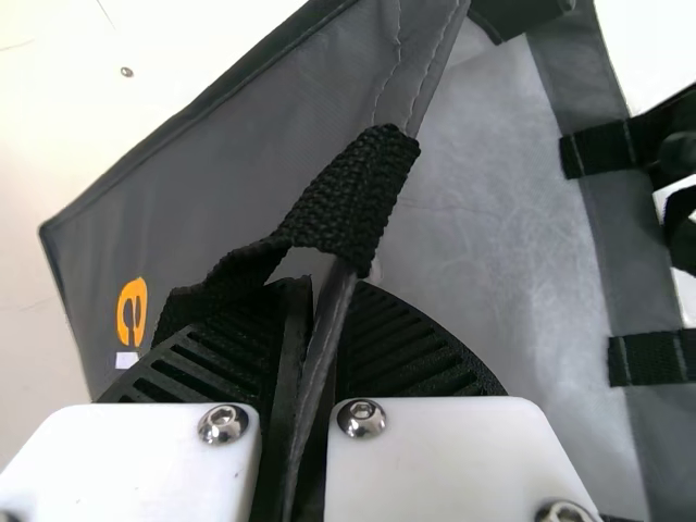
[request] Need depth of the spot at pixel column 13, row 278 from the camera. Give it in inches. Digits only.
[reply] 16.5
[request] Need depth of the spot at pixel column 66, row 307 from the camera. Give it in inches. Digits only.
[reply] 16.9
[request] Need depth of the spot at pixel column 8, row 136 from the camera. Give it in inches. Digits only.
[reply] 18.3
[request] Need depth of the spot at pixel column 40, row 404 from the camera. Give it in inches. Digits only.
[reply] 15.5
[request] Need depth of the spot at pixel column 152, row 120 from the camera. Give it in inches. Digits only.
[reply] 22.1
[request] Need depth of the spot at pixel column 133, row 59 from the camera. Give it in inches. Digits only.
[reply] 22.6
